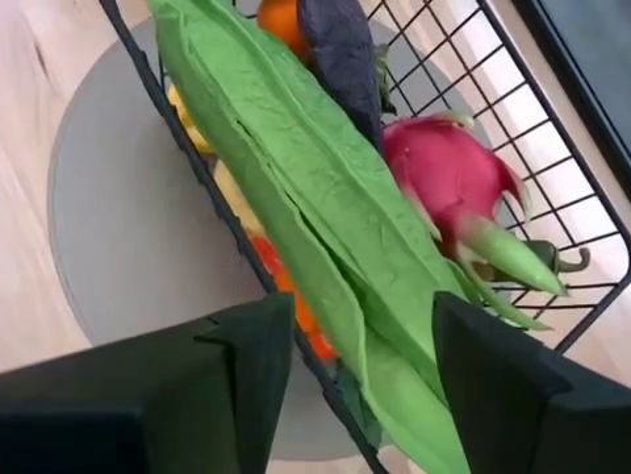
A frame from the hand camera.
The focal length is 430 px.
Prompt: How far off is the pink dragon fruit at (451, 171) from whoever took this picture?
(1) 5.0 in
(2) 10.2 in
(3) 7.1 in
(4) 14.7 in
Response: (2) 10.2 in

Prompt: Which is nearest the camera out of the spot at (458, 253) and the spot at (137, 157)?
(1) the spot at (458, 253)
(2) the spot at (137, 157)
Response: (1) the spot at (458, 253)

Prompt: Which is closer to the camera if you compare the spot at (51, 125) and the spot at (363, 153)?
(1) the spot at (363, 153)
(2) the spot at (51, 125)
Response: (1) the spot at (363, 153)

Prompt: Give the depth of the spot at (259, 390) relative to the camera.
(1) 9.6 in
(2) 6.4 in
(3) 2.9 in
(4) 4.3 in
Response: (3) 2.9 in

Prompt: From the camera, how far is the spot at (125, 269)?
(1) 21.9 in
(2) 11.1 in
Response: (2) 11.1 in

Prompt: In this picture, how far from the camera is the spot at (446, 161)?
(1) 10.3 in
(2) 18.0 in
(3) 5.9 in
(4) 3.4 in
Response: (1) 10.3 in

